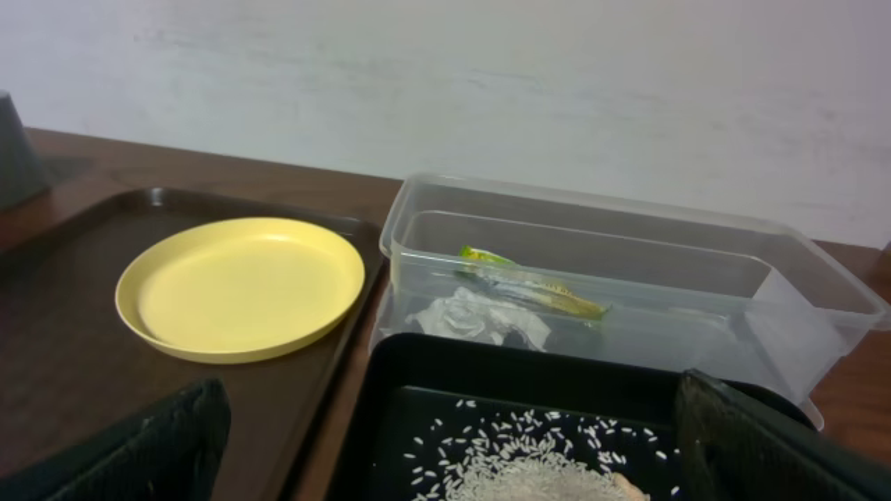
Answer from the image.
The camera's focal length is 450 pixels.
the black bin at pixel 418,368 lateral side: left
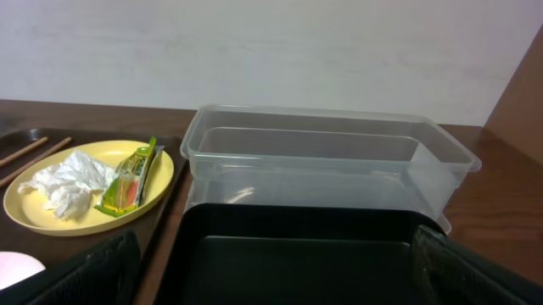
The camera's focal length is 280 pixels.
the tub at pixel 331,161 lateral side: right
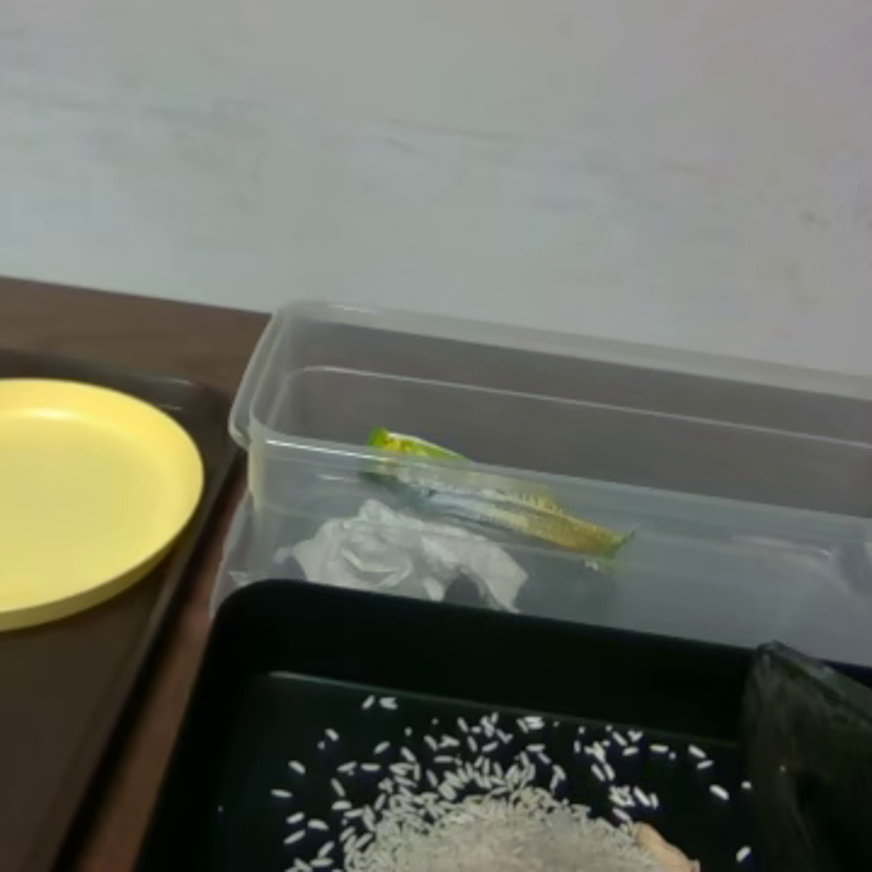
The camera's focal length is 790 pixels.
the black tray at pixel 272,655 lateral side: left
